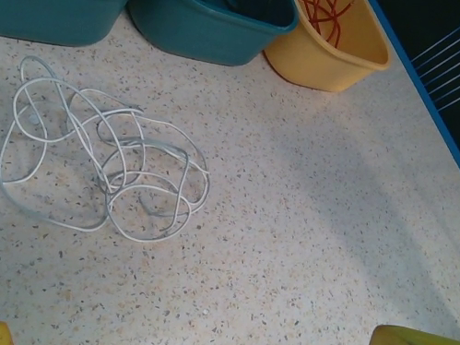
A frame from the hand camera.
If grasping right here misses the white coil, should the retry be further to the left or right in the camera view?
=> left
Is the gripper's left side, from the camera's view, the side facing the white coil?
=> yes
